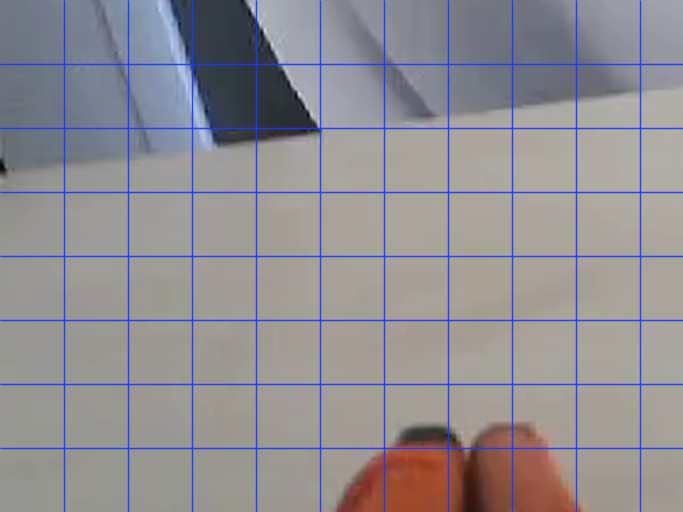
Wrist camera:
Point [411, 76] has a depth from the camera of 86.0 cm.
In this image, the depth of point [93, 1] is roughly 107.1 cm.
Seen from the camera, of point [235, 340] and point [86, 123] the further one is point [86, 123].
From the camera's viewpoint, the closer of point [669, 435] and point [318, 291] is point [669, 435].
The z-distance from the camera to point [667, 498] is 37.9 cm.
